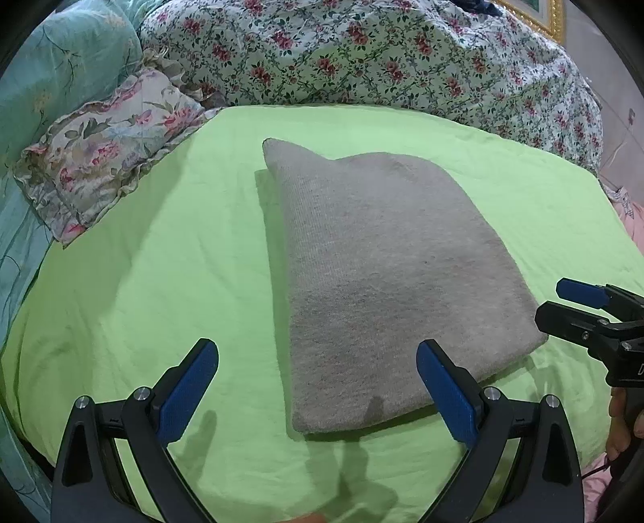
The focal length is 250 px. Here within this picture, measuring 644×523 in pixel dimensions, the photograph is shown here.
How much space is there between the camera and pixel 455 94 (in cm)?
40.3

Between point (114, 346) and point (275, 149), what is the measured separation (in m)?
0.294

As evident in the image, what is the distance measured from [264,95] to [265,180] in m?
0.299

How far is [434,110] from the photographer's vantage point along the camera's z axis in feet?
1.480

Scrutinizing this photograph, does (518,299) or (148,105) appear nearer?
(518,299)

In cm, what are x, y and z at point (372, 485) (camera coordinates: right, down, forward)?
(4.0, 15.6, 13.1)

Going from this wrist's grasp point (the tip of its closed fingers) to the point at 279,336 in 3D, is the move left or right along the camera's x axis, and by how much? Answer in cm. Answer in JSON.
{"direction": "left", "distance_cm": 3.2}

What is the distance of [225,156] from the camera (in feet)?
1.199

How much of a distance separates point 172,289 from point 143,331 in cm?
5.6

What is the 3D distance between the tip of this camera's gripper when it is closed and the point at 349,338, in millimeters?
36

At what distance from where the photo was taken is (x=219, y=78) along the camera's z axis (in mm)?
407

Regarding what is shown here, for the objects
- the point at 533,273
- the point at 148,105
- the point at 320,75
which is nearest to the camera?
the point at 533,273

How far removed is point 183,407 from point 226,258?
19.8 centimetres

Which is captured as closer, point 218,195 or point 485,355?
point 485,355

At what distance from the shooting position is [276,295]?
22.9 cm

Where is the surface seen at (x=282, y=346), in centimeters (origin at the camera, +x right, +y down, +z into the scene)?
(-2.9, 6.2, 20.0)

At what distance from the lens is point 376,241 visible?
189 mm

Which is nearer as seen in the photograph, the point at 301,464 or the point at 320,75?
the point at 301,464

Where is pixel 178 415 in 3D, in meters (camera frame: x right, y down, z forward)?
(-0.050, 0.052, 0.070)

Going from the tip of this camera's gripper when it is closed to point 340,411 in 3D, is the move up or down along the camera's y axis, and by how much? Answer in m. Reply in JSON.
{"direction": "down", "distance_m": 0.055}

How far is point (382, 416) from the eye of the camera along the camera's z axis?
0.141 meters

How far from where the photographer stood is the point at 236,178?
33.5 centimetres

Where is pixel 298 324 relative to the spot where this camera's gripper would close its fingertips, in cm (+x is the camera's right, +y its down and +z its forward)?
(-1.3, 0.1, 3.8)

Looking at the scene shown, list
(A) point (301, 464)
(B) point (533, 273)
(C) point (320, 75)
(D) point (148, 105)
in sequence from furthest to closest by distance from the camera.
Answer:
(C) point (320, 75) → (D) point (148, 105) → (B) point (533, 273) → (A) point (301, 464)

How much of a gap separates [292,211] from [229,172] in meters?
0.201

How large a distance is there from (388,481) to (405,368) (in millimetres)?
93

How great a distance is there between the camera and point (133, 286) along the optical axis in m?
0.232
